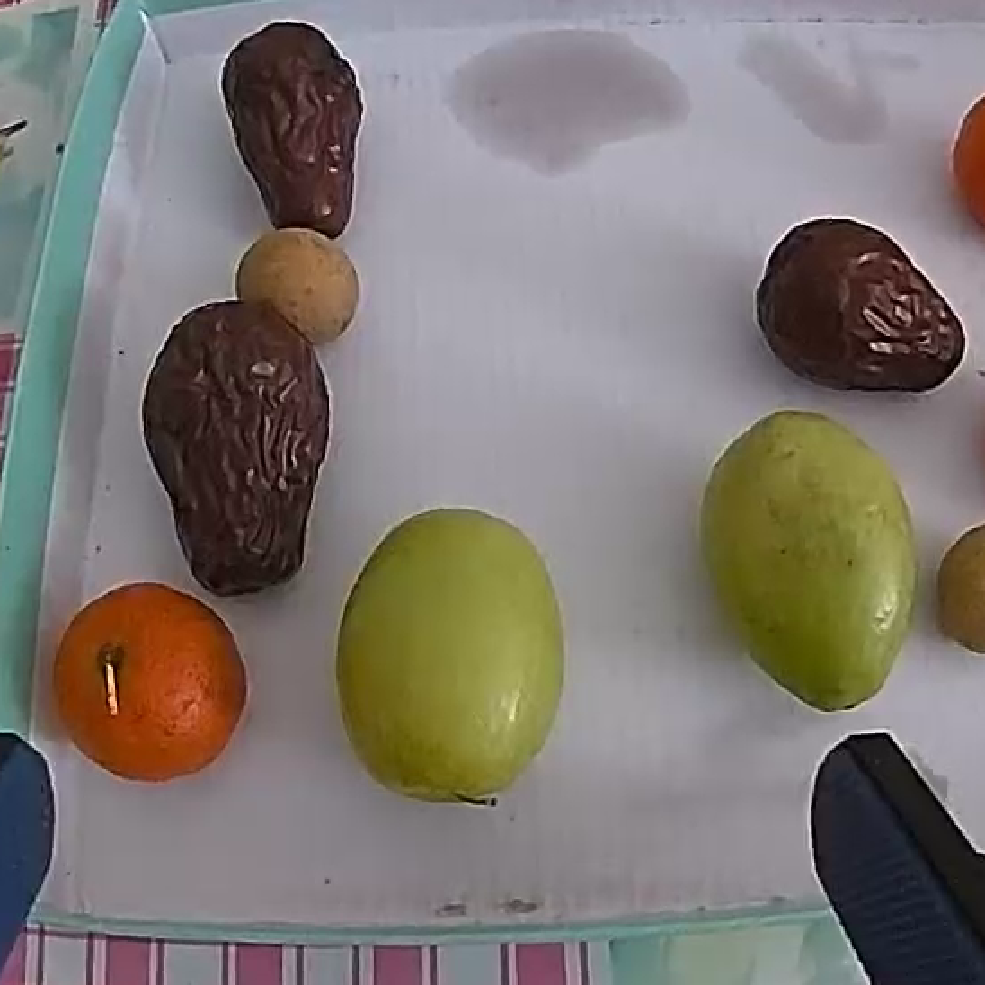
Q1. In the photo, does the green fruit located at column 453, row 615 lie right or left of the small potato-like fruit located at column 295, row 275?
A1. right

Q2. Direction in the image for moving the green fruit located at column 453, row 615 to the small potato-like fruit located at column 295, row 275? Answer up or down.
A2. up

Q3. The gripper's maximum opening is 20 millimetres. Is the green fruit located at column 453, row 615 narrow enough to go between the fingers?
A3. no

